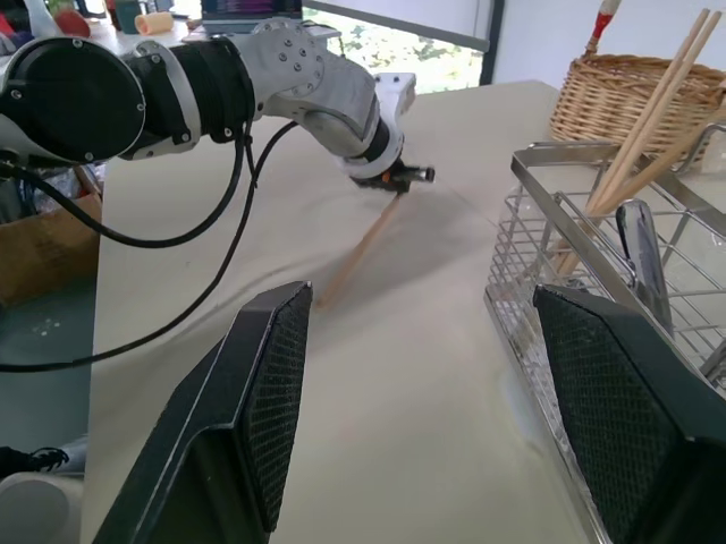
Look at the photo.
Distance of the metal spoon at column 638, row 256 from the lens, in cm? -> 20 centimetres
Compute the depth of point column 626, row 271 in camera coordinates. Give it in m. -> 0.21 metres
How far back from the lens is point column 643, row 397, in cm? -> 6 centimetres
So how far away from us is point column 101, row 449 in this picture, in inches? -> 11 inches
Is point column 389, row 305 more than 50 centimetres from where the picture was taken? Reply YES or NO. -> NO
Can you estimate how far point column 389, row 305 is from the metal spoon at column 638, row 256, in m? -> 0.21 metres
